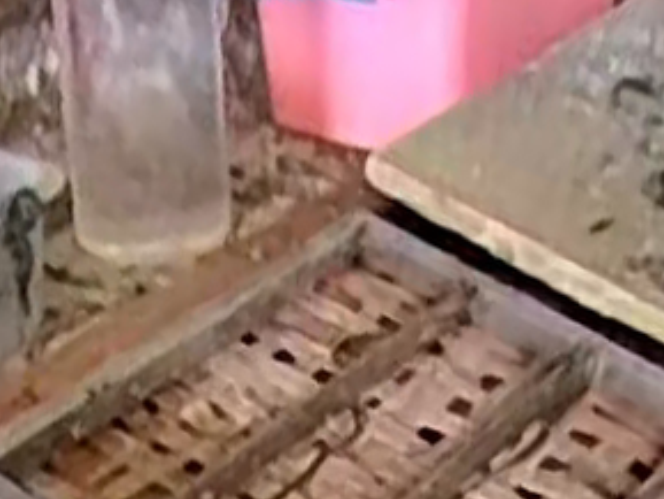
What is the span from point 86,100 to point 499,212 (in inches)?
9.38

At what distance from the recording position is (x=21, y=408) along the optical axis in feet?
2.162

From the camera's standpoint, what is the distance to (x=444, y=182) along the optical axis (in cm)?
77.6

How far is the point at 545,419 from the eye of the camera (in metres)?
0.690

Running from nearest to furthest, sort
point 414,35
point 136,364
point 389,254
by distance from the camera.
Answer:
point 136,364
point 389,254
point 414,35

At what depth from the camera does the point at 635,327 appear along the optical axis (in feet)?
2.389

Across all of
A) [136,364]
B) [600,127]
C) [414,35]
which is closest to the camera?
[136,364]

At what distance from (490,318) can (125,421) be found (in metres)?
0.172

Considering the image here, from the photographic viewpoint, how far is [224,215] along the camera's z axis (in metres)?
0.939

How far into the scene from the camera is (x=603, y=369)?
2.315ft

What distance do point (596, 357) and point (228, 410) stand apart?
0.165 meters

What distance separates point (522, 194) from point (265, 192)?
0.820ft

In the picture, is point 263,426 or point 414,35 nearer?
point 263,426

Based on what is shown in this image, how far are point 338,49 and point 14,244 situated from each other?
0.352m

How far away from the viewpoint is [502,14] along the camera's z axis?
40.15 inches

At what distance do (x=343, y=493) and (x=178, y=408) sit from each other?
0.279 feet

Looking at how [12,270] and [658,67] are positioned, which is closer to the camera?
[12,270]

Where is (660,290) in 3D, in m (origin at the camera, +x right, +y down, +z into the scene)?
(0.152, 0.019, 0.733)

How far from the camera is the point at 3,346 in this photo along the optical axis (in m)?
0.789

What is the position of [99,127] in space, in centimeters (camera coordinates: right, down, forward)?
(-12.3, -6.5, 85.8)

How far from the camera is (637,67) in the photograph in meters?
0.906

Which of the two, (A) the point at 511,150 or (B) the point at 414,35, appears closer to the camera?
(A) the point at 511,150

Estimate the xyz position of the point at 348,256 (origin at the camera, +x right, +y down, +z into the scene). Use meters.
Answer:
(0.008, 0.003, 0.759)
